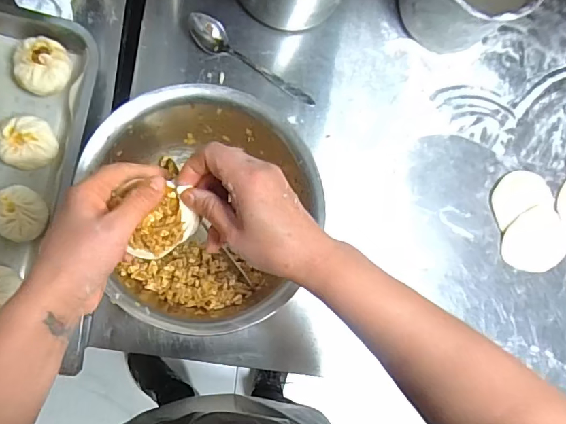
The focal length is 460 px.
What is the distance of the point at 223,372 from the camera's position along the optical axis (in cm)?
131.8

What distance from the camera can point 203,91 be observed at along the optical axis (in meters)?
0.533

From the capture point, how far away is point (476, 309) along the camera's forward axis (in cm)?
66.2

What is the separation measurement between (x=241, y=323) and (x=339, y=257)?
0.622 feet

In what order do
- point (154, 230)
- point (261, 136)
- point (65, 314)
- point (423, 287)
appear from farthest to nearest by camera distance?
point (423, 287) > point (261, 136) > point (154, 230) > point (65, 314)

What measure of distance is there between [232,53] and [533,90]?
1.468 feet

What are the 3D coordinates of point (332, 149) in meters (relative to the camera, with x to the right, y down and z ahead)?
(0.064, -0.081, 0.655)

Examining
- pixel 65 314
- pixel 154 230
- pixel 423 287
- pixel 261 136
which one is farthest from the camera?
pixel 423 287

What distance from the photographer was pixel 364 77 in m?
0.679

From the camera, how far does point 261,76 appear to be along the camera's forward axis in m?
0.646

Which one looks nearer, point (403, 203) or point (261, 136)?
point (261, 136)

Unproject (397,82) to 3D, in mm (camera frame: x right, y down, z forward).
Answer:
(156, -175, 693)

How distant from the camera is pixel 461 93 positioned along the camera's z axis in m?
0.723

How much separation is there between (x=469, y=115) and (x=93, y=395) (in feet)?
3.737

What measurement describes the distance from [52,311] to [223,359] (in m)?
0.305

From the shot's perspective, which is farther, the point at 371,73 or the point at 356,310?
the point at 371,73

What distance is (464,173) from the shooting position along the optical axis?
698 millimetres

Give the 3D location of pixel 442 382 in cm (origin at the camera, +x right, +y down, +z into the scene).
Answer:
(11.5, 12.5, 33.2)

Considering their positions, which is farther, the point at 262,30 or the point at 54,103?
the point at 262,30

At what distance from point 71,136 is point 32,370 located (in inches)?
12.66

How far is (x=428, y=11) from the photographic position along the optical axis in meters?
0.649

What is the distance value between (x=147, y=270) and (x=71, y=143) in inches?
6.92

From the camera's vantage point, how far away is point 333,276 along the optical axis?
348 millimetres
